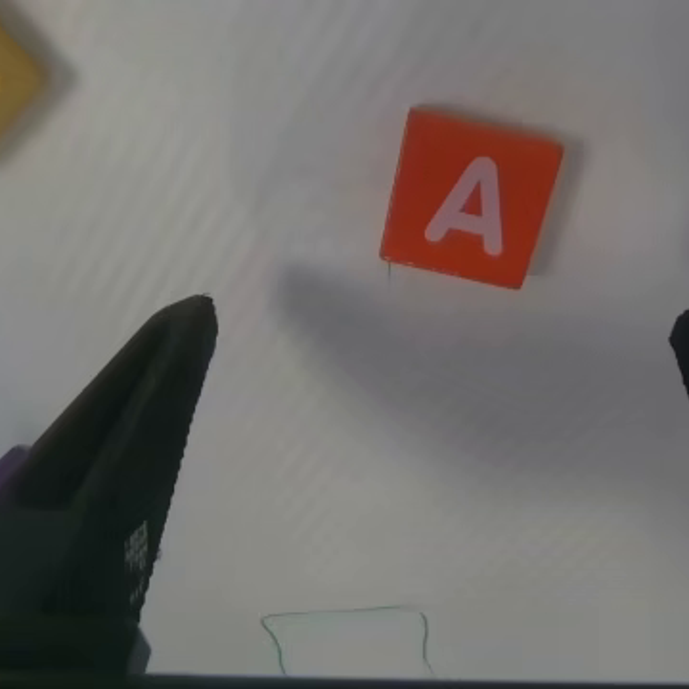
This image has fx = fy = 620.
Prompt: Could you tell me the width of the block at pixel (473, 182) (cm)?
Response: 3.0 cm.

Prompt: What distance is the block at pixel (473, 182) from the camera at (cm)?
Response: 11.9 cm.

